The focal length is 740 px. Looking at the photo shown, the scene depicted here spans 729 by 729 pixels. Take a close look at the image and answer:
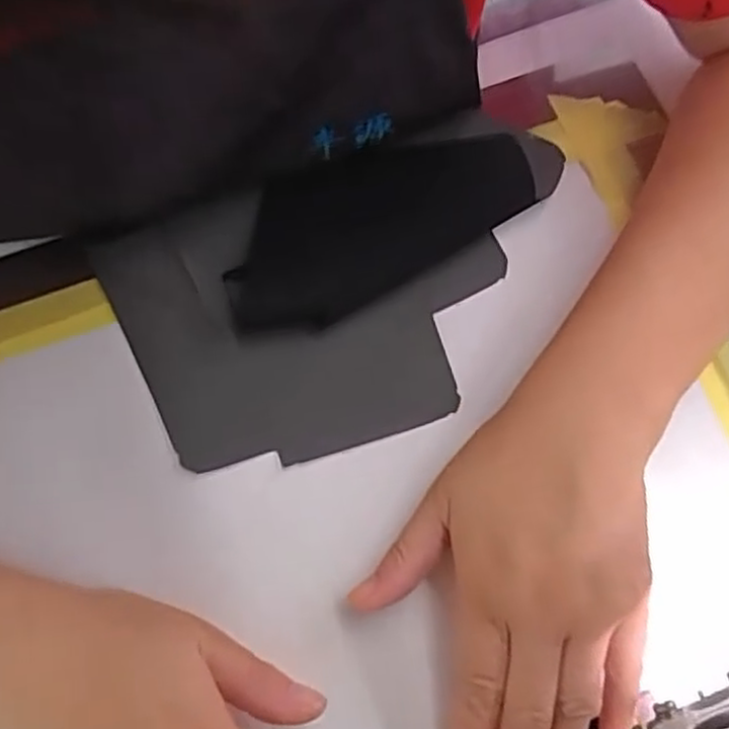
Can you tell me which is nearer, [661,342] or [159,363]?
[661,342]

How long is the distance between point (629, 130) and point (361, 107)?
140 millimetres

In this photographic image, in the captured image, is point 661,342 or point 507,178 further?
point 507,178

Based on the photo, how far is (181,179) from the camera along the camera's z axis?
32.1 centimetres

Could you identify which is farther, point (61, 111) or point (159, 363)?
point (159, 363)

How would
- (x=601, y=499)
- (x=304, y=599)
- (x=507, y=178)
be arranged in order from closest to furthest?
(x=601, y=499)
(x=304, y=599)
(x=507, y=178)

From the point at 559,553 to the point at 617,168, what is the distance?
192 mm

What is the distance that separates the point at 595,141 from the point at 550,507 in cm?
19.1

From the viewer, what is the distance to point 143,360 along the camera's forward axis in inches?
13.10

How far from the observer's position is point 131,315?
0.34m

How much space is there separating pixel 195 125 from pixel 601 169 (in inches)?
7.51

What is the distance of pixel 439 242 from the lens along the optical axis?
349 millimetres

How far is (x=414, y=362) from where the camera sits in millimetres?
335

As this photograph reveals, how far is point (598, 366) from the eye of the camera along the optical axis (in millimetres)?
275

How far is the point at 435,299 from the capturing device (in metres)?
0.34

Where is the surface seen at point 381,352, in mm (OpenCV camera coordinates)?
(8, -5, 336)

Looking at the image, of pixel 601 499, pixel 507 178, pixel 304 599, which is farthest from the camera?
pixel 507 178

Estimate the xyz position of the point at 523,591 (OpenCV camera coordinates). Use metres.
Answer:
(0.057, 0.082, 0.268)

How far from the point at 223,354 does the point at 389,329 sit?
76 mm

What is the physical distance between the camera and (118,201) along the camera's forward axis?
1.071ft

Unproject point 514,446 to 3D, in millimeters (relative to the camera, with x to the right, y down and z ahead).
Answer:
(57, 31, 282)

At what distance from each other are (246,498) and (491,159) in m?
0.19

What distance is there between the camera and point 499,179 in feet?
1.14
